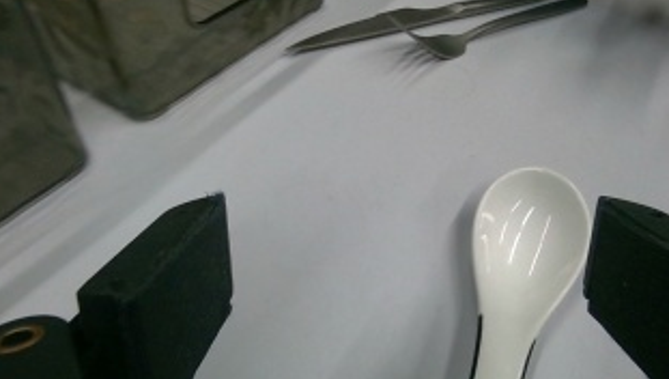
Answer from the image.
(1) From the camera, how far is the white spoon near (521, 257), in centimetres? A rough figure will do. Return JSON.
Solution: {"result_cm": 18}
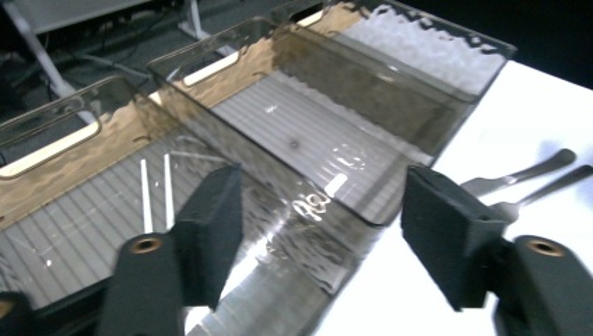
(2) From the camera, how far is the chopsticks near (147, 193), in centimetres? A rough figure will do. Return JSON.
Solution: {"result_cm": 28}
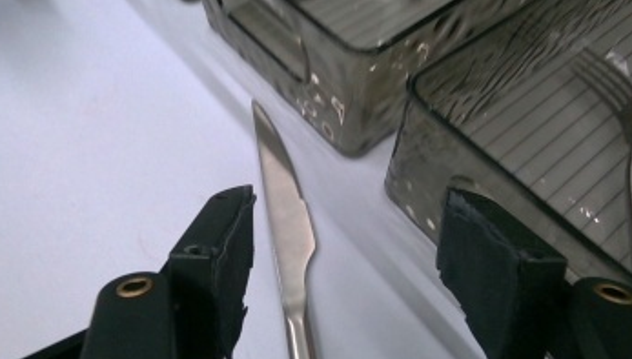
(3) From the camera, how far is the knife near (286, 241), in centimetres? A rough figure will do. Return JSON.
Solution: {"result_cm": 19}
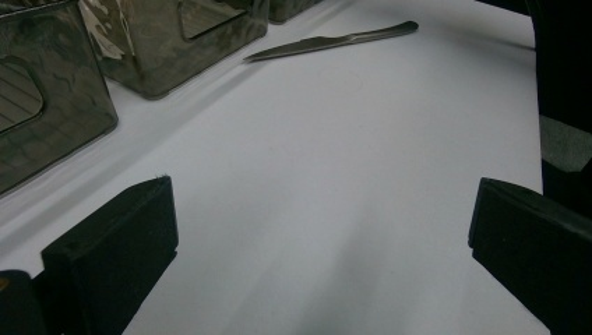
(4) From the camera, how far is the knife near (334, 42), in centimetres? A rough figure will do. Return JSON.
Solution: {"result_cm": 30}
